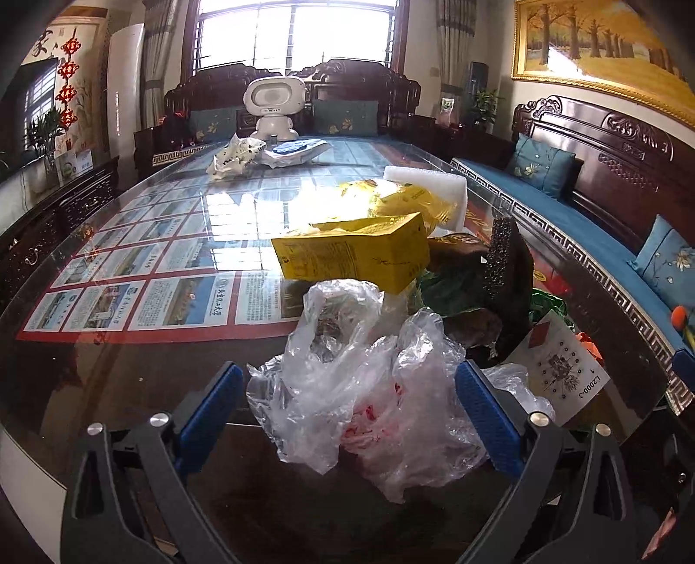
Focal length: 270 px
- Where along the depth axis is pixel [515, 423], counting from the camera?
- Depth: 63 mm.
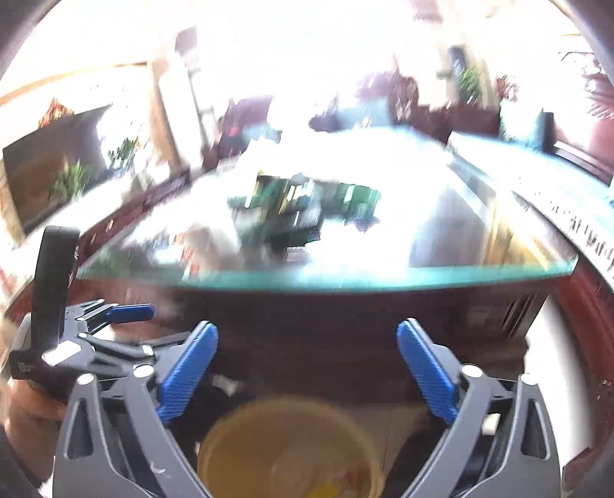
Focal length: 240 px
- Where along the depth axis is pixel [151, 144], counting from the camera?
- Depth: 2072 mm.
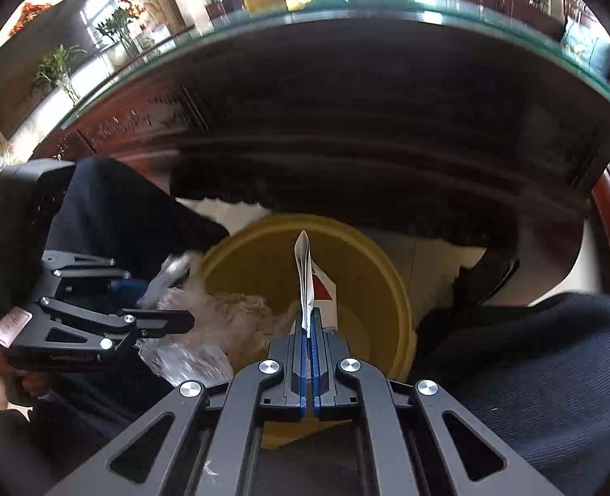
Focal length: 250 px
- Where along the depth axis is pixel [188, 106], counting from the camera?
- Depth: 258 mm.
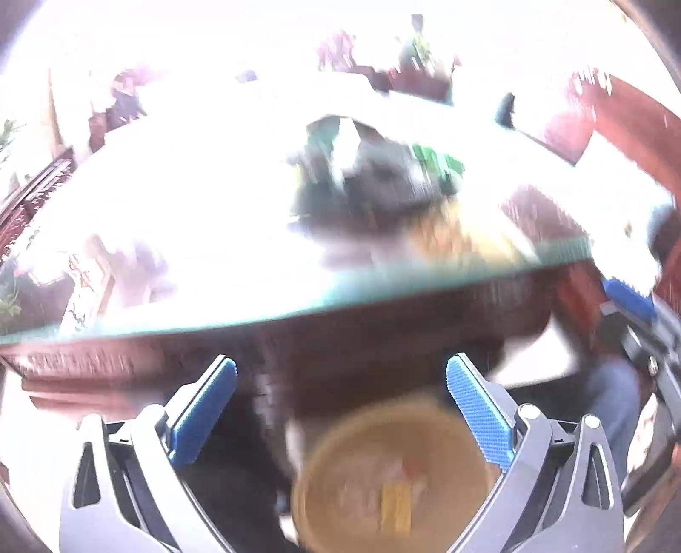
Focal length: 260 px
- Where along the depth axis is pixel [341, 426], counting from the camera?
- Depth: 310 mm.
